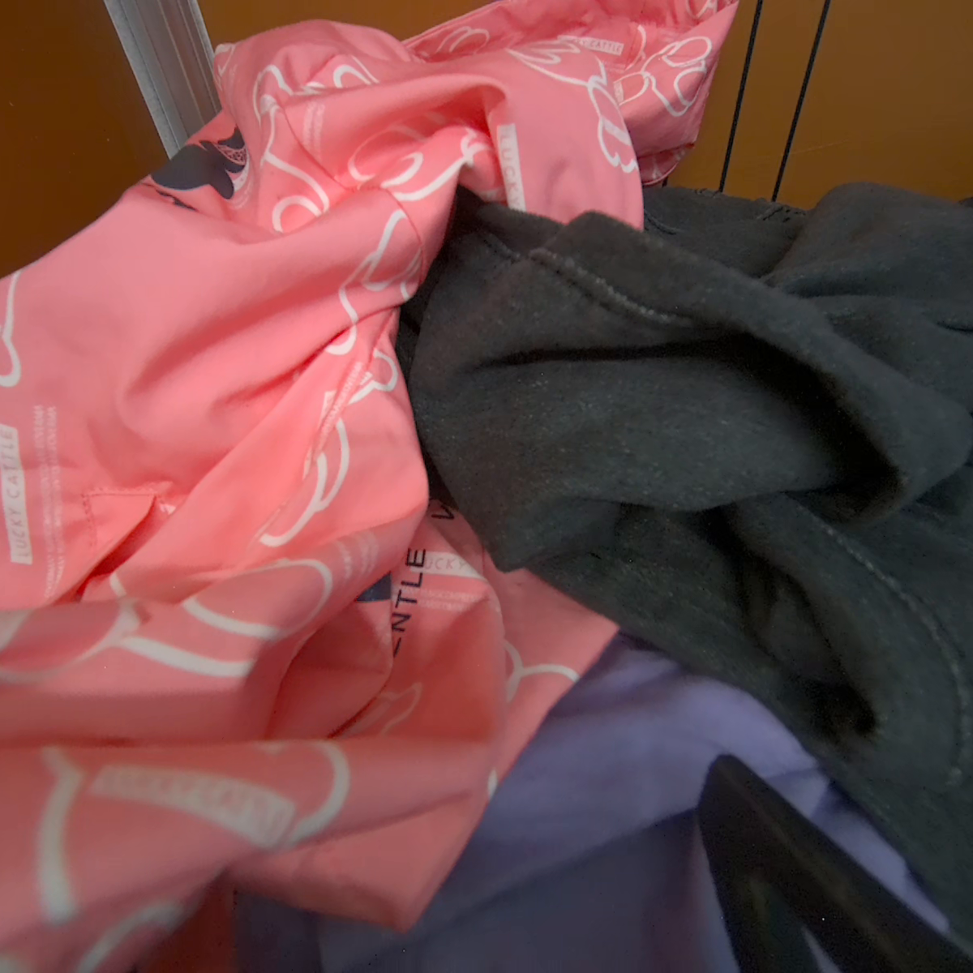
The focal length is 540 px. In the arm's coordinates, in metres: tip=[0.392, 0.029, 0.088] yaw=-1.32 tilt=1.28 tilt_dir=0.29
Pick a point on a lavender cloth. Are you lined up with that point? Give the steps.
Lavender cloth: pixel (606, 800)
Going straight down, the gripper lands at: (456, 843)
Error right in the picture ≈ 0.033 m
Error up in the picture ≈ 0.006 m
Picture right, in the arm's axes = (cos(yaw), sin(yaw)) = (cos(-1.32), sin(-1.32)) = (0.248, -0.969)
Picture up, in the arm's axes = (-sin(yaw), cos(yaw)) = (0.969, 0.248)
Move = error right * picture right + error up * picture up = 0.033 * (0.248, -0.969) + 0.006 * (0.969, 0.248) = (0.014, -0.030) m
Target = tip + move = (0.392, 0.029) + (0.014, -0.030) = (0.406, -0.001) m
Distance to move = sqrt(0.014^2 + (-0.030)^2) = 0.033 m
Lined up (within 0.02 m)? 0.033 >= 0.02, so no
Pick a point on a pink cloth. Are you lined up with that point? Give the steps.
Pink cloth: pixel (185, 405)
Going straight down, the gripper lands at: (456, 843)
Error right in the picture ≈ -0.060 m
Error up in the picture ≈ 0.077 m
Picture right, in the arm's axes = (cos(yaw), sin(yaw)) = (cos(-1.32), sin(-1.32)) = (0.248, -0.969)
Picture up, in the arm's axes = (-sin(yaw), cos(yaw)) = (0.969, 0.248)
Move = error right * picture right + error up * picture up = -0.060 * (0.248, -0.969) + 0.077 * (0.969, 0.248) = (0.060, 0.077) m
Target = tip + move = (0.392, 0.029) + (0.060, 0.077) = (0.452, 0.106) m
Distance to move = sqrt(0.060^2 + 0.077^2) = 0.098 m
Lined up (within 0.02 m)? 0.098 >= 0.02, so no
